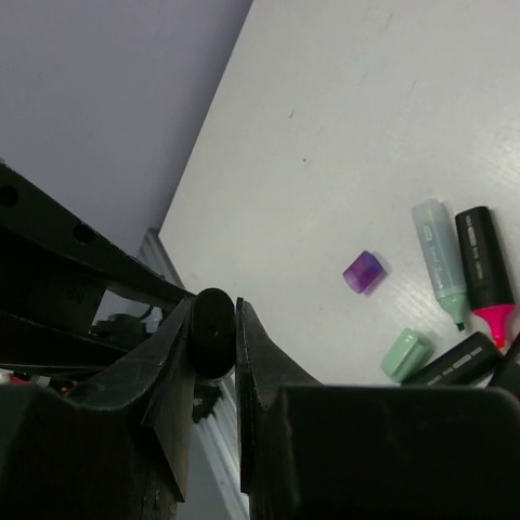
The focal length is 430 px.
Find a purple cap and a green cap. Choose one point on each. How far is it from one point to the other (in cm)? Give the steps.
Purple cap: at (366, 268), depth ~ 37.6 cm
Green cap: at (412, 351), depth ~ 32.5 cm
Offset across the image ~ 6.6 cm
Depth offset = 37.6 - 32.5 = 5.1 cm
Total distance = sqrt(offset across the image**2 + depth offset**2) = sqrt(6.6**2 + 5.1**2) = 8.3 cm
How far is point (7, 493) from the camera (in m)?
0.03
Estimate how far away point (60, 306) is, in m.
0.20
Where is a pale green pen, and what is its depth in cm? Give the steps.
Pixel: (431, 219)
Edge pixels: (426, 200), (462, 329)
Size in the image = sqrt((462 - 426)**2 + (329 - 200)**2) = 134 px
Physical size ~ 10.3 cm
Distance = focal length * physical size / size in the image = 430 * 10.3 / 134 = 33.1 cm
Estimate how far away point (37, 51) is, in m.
0.60
